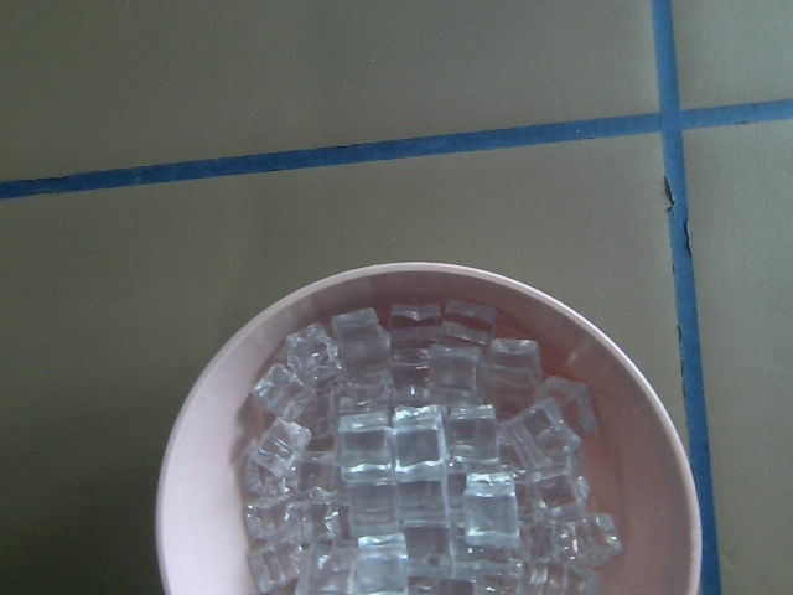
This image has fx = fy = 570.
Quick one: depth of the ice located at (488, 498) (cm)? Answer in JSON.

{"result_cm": 23.9}

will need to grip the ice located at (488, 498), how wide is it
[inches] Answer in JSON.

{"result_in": 0.9}

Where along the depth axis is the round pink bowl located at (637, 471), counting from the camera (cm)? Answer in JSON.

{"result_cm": 23.8}

